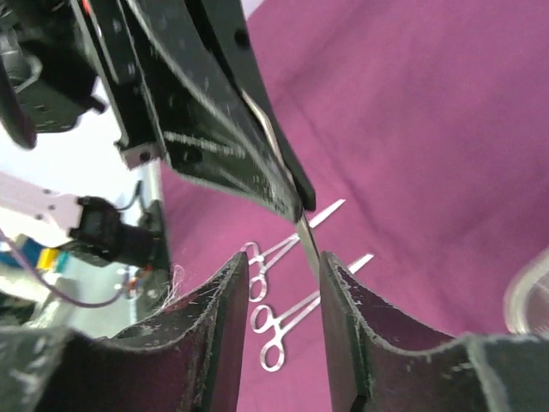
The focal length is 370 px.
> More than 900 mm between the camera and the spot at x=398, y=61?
Nope
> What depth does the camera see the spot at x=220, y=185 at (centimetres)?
18
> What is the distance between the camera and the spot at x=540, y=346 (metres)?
0.03
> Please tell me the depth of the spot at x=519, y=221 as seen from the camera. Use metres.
0.25
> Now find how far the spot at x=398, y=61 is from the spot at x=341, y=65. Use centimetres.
8
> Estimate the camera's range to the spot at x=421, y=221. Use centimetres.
30
